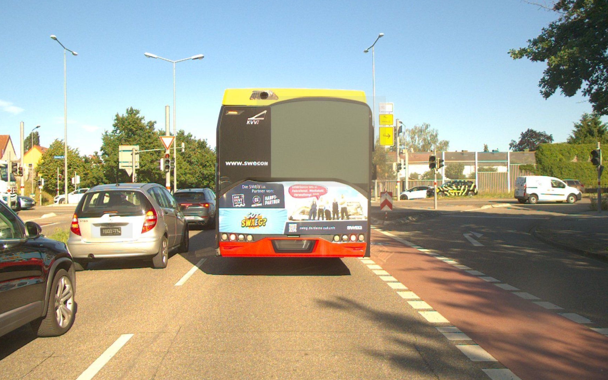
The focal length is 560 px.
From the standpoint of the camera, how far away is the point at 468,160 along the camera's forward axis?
215 feet

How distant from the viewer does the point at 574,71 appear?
14722mm

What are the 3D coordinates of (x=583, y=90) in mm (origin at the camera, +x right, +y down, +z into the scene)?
(7288, -2488, 14777)

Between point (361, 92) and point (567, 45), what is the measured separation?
647cm

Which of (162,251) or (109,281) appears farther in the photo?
(162,251)

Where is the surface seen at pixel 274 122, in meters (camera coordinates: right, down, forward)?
(-0.47, -1.04, 9.06)

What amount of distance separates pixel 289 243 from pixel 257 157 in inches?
56.5

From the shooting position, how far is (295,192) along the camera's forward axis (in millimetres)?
9455

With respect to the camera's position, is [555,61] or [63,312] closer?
[63,312]

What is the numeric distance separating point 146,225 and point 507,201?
3522cm

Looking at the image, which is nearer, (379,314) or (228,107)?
(379,314)

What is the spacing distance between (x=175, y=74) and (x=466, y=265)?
25.3 metres

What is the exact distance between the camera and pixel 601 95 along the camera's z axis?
576 inches

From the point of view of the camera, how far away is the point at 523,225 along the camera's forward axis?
2201cm

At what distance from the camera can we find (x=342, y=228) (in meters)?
9.11

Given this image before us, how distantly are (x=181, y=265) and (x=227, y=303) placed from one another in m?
3.96

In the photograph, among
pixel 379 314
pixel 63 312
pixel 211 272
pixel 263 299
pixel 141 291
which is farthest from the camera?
pixel 211 272

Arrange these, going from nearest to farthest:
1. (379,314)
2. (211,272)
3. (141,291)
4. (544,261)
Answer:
1. (379,314)
2. (141,291)
3. (211,272)
4. (544,261)

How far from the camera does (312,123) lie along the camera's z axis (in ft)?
29.2

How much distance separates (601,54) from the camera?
14.6 metres

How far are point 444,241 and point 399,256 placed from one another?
394 centimetres

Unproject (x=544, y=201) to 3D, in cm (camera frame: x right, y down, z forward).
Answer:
(1675, 79, 3945)

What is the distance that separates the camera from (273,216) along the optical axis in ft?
29.6
